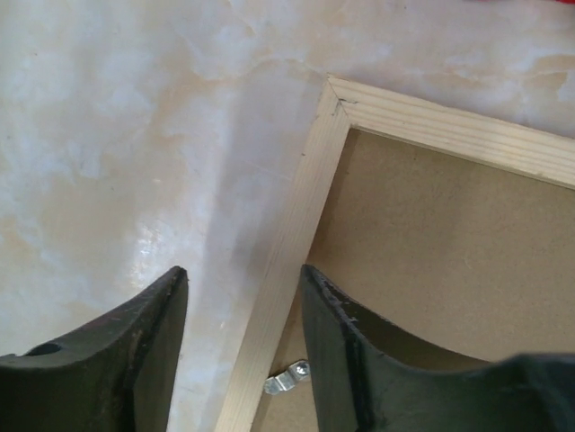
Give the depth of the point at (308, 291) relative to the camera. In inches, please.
Roughly 5.0 in.
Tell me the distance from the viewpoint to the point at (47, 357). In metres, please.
Roughly 0.061 m.
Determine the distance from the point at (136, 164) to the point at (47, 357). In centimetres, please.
Roughly 12.4 cm.
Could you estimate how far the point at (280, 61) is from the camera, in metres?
Roughly 0.161 m.
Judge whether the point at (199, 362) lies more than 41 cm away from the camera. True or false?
False.
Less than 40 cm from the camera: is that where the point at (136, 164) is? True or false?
True.
